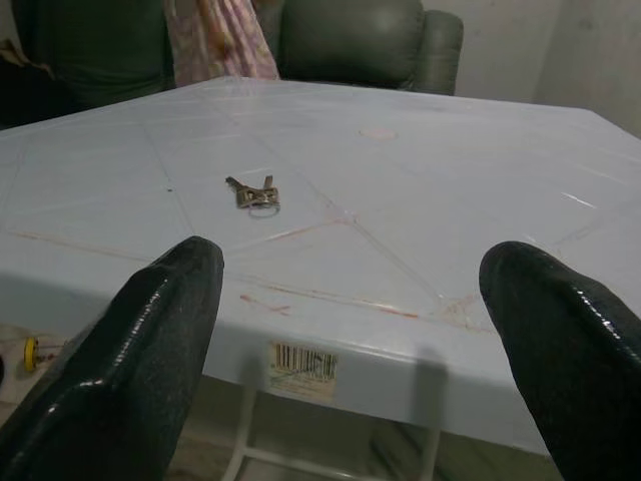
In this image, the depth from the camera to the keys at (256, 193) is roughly 30.8 cm.
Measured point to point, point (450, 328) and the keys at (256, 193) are 17.6 cm apart.
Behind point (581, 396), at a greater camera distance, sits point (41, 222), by 18.8 cm.
